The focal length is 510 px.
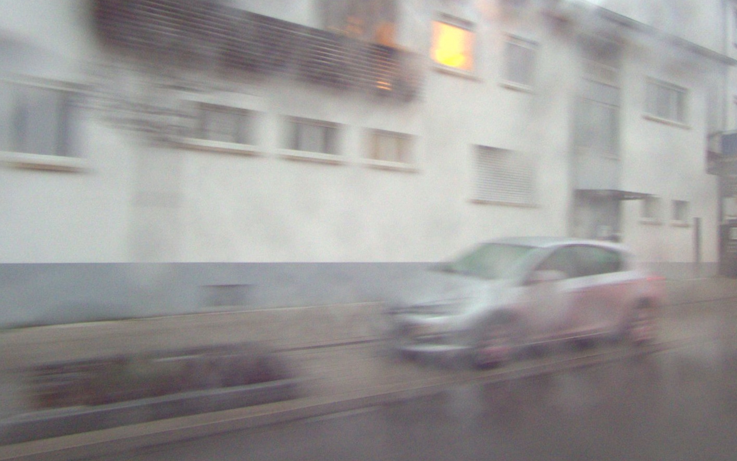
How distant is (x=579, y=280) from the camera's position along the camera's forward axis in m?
6.65

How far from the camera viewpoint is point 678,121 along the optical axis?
1635cm

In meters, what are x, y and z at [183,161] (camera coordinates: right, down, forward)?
(-3.14, -1.12, 8.76)

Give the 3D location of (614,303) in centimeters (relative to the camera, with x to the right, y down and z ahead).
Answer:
(338, 95, 696)

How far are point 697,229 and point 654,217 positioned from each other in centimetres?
262

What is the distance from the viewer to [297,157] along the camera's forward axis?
32.1ft

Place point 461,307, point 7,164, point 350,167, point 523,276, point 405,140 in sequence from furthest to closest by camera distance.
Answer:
point 405,140 → point 350,167 → point 7,164 → point 523,276 → point 461,307

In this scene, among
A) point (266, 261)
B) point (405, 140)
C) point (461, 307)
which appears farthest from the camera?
point (405, 140)

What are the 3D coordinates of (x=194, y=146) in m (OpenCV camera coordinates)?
(-2.97, -1.38, 8.82)

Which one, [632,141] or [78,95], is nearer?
[78,95]

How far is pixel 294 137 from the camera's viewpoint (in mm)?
12024

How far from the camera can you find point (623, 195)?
14.9 m

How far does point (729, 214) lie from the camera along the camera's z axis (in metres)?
17.1

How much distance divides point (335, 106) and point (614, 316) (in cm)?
623

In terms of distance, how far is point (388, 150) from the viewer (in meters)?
11.0

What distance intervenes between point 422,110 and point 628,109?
7.67 meters

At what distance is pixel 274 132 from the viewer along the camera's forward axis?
9.56 meters

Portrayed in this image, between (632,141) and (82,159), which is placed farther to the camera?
(632,141)

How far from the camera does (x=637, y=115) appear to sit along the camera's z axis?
15.3 metres

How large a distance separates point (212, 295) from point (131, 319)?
1.39 meters

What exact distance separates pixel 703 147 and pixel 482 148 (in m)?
10.6

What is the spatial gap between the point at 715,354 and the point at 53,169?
19546 mm
